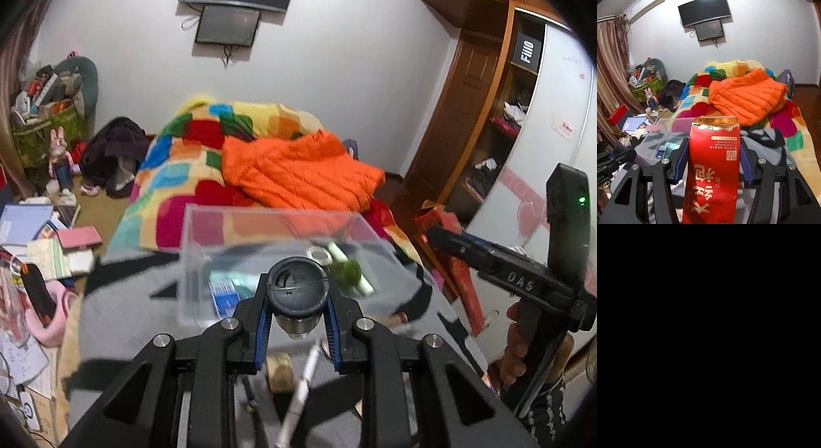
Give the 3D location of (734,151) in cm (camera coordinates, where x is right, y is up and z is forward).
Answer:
(2.4, -3.8, 9.7)

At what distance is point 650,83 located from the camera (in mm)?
1541

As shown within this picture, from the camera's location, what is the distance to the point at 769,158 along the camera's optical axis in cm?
21.3

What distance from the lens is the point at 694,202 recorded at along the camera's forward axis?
74mm

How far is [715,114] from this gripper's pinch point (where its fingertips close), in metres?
0.423

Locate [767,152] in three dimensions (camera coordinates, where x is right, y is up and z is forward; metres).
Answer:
(0.148, -0.103, 0.227)

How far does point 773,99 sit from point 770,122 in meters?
0.115

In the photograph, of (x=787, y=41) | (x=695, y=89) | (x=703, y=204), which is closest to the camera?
(x=703, y=204)

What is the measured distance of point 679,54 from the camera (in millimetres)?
1574

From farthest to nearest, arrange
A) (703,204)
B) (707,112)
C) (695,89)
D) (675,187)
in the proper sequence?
1. (695,89)
2. (707,112)
3. (675,187)
4. (703,204)

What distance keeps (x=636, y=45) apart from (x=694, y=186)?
8.004 ft

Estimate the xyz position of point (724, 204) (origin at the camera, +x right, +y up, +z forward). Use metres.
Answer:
(0.014, -0.091, 0.075)

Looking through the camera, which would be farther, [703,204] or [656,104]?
[656,104]

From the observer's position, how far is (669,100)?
103.9 cm

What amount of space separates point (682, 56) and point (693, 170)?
6.077 ft

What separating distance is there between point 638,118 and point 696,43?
4.502 feet

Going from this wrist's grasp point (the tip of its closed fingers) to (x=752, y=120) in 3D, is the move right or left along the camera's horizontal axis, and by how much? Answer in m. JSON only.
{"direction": "right", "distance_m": 0.190}

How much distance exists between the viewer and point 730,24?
115.4cm

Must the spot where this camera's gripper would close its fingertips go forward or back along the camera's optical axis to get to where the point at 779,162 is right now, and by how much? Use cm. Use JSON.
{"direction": "forward", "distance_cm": 6.7}

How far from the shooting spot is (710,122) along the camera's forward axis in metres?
0.116

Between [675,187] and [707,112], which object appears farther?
[707,112]

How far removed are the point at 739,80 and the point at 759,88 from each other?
0.137 metres

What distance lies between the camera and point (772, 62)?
1392 mm

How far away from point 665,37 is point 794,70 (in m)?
2.329

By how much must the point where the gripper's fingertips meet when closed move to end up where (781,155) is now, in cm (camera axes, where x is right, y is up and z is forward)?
(17.7, -7.0, 7.9)

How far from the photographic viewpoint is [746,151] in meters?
0.088
